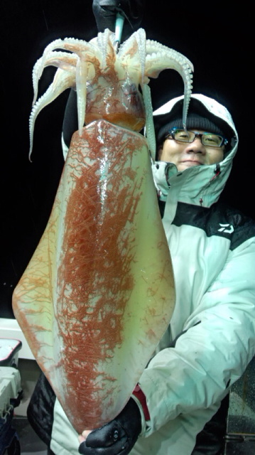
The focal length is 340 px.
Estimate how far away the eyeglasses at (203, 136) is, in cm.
86.0
